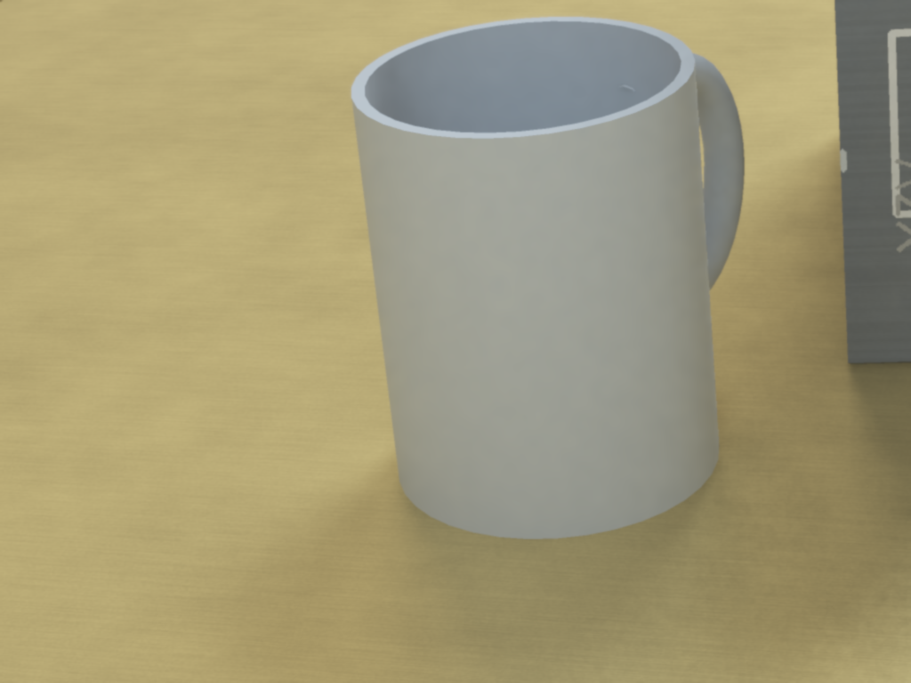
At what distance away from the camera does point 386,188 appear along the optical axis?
0.56 m

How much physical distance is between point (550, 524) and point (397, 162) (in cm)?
9.0

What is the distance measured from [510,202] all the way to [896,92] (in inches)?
4.57

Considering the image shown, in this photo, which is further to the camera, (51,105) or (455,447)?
(51,105)

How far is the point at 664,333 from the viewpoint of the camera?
1.850 feet

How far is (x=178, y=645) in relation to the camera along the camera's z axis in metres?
0.55

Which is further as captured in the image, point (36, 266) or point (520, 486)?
point (36, 266)

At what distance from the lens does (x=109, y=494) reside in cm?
61.5

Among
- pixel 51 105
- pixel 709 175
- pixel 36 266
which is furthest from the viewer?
pixel 51 105

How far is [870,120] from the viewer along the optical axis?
60.7 centimetres

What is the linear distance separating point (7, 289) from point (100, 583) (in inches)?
6.99

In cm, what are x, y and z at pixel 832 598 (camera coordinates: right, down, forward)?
(8.0, 5.4, 54.1)

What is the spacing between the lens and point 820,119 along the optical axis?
0.79 m

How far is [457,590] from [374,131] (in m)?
0.10

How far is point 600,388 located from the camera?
0.56 m

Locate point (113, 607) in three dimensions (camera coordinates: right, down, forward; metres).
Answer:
(-0.076, 0.059, 0.567)

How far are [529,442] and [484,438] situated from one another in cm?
1.0

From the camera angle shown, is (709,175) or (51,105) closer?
(709,175)

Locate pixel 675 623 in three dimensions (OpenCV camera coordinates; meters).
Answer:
(0.046, 0.059, 0.538)

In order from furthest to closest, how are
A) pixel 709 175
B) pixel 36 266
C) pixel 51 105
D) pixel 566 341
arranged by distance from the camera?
pixel 51 105, pixel 36 266, pixel 709 175, pixel 566 341

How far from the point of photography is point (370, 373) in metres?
0.66

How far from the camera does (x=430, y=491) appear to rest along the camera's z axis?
0.59m

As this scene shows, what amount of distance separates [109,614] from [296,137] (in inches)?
11.26
